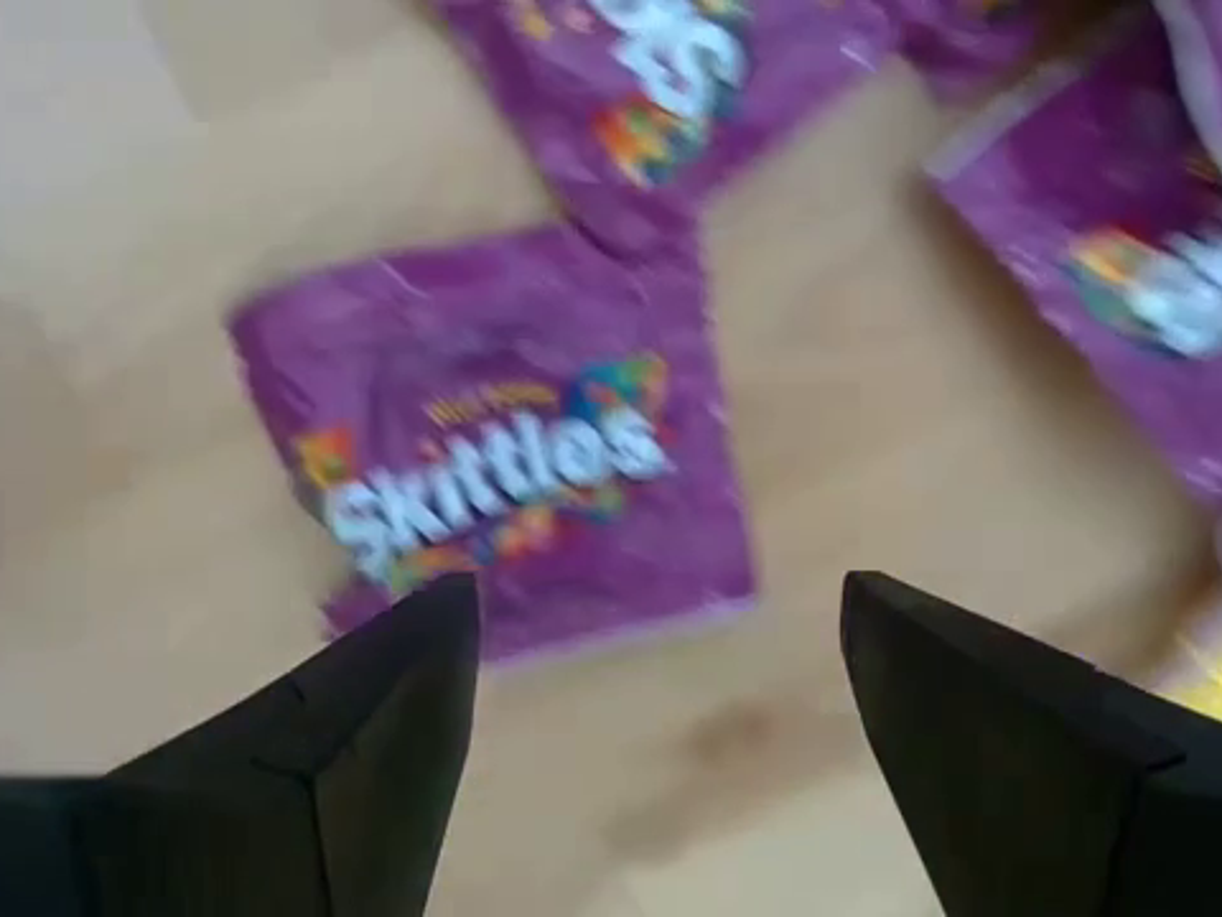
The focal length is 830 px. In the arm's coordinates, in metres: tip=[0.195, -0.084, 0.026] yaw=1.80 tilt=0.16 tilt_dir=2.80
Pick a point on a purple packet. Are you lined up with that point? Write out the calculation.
Purple packet: pixel (500, 459)
Spot straight below the gripper: (625, 537)
Gap right in the image ≈ -0.021 m
Gap up in the image ≈ 0.014 m
Image right, in the arm's axes = (cos(yaw), sin(yaw)) = (cos(1.80), sin(1.80)) = (-0.227, 0.974)
Image up, in the arm's axes = (-sin(yaw), cos(yaw)) = (-0.974, -0.227)
Move = gap right × image right + gap up × image up = -0.021 × (-0.227, 0.974) + 0.014 × (-0.974, -0.227) = (-0.009, -0.024) m
New position = tip + move = (0.195, -0.084) + (-0.009, -0.024) = (0.186, -0.108) m
Length of the move = √((-0.009)² + (-0.024)²) = 0.026 m
Lined up (within 0.02 m)? 0.026 ≥ 0.02, so no
